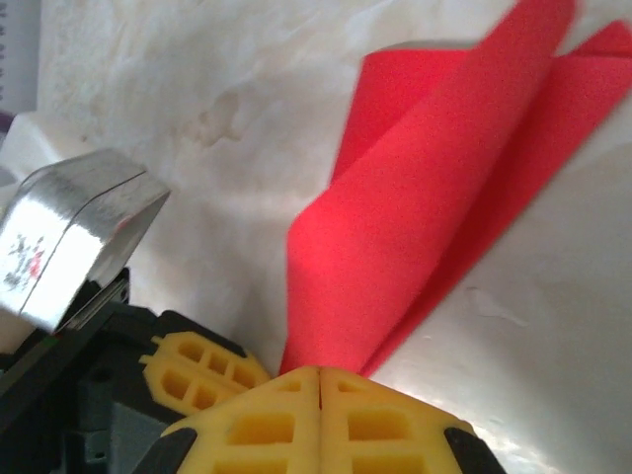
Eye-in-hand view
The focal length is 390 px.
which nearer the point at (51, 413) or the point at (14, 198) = point at (14, 198)
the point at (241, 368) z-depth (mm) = 159
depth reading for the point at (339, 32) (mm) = 144
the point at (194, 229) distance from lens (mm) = 220
